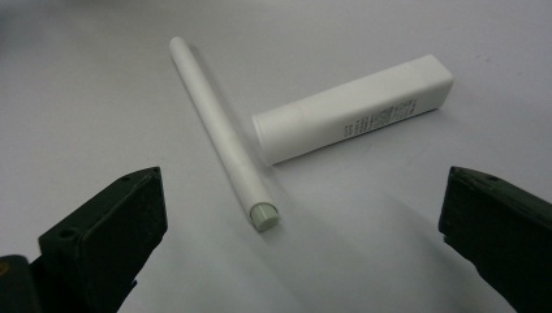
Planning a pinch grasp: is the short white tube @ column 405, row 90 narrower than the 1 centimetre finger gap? no
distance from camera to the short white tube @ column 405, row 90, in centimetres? around 12.1 centimetres
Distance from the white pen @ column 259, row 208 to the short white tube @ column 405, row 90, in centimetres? around 8.0 centimetres
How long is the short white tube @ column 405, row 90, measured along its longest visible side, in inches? around 3.4 inches
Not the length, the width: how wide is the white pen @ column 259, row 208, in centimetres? around 1.1 centimetres
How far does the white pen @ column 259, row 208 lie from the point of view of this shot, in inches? around 4.5 inches
